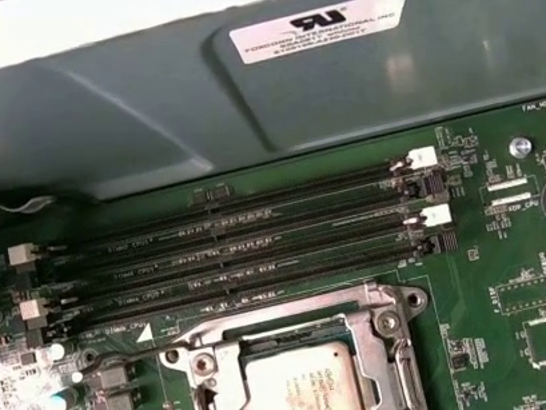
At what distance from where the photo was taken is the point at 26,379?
20.9cm

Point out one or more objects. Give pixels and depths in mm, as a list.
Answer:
- cpu [306,387]: 188 mm

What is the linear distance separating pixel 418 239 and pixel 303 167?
5.0cm

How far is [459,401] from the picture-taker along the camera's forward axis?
0.189 m

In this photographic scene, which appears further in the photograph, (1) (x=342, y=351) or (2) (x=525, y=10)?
(1) (x=342, y=351)

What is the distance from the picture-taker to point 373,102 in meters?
0.153

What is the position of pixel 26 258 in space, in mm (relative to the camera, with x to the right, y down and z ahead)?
(-87, 19, 191)

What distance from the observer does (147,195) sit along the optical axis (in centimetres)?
20.7

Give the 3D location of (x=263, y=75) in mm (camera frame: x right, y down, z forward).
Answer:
(-2, -27, 112)

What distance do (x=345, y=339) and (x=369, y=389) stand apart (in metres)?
0.019

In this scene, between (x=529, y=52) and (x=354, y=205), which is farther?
(x=354, y=205)

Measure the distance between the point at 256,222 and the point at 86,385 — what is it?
91 mm

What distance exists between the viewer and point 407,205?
0.192m

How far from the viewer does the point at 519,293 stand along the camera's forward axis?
18.9 centimetres

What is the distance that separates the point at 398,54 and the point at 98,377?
0.163 metres

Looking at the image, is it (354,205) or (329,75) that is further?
(354,205)

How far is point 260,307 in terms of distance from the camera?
0.198m

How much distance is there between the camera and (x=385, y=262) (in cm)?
19.4
